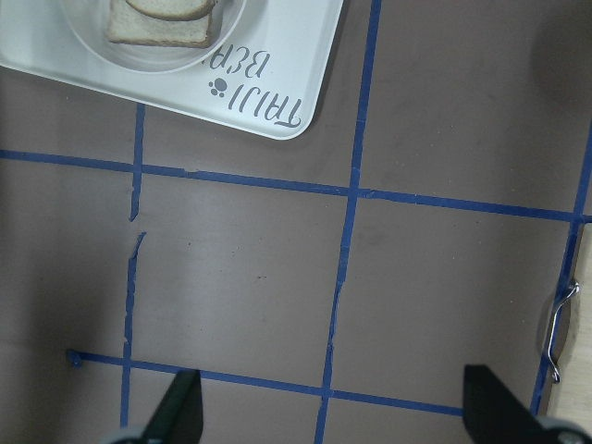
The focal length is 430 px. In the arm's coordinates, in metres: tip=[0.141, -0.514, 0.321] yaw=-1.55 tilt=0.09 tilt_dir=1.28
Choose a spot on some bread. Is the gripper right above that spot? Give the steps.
Bread: at (130, 27)
Where the gripper would land: (335, 249)
Gap right in the image ≈ -0.208 m
Gap up in the image ≈ 0.241 m
Image right, in the arm's axes = (cos(yaw), sin(yaw)) = (cos(-1.55), sin(-1.55)) = (0.021, -1.000)
Image up, in the arm's axes = (-sin(yaw), cos(yaw)) = (1.000, 0.021)
Move = gap right × image right + gap up × image up = -0.208 × (0.021, -1.000) + 0.241 × (1.000, 0.021) = (0.237, 0.213) m
Target = tip + move = (0.141, -0.514) + (0.237, 0.213) = (0.378, -0.301) m
Distance to move = √(0.237² + 0.213²) = 0.319 m
Lined up (within 0.02 m)? 0.319 ≥ 0.02, so no
